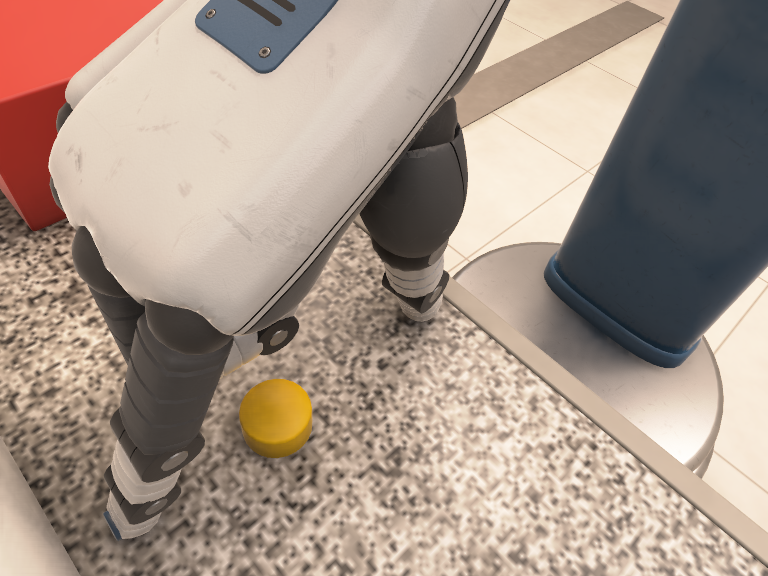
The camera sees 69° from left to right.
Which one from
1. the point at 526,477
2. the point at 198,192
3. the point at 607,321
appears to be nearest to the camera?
the point at 198,192

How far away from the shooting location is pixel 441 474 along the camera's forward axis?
252 millimetres

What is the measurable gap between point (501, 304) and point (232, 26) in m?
0.925

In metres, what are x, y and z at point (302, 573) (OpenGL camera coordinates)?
(-0.032, -0.113, -0.222)

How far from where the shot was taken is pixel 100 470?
240mm

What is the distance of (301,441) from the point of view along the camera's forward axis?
249mm

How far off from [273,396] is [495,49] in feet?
7.511

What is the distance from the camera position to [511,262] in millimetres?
1098

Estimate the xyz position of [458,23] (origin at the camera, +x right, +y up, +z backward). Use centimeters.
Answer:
(1.9, 6.8, -14.3)

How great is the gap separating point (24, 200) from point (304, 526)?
0.752ft

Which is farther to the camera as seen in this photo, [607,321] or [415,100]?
[607,321]

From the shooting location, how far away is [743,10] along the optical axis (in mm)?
620

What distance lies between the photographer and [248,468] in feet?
0.807

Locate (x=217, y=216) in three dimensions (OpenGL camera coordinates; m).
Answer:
(-0.039, 0.017, -0.132)

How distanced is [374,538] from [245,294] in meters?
0.144

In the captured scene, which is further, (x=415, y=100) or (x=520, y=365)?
(x=520, y=365)

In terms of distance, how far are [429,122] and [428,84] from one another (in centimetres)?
1.4

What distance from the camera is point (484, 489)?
0.818ft

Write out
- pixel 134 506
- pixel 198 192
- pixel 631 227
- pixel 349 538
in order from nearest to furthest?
pixel 198 192
pixel 134 506
pixel 349 538
pixel 631 227

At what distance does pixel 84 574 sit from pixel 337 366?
0.438 feet

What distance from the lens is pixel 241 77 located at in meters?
0.140

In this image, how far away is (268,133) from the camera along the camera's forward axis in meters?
0.134

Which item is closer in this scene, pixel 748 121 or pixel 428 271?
pixel 428 271
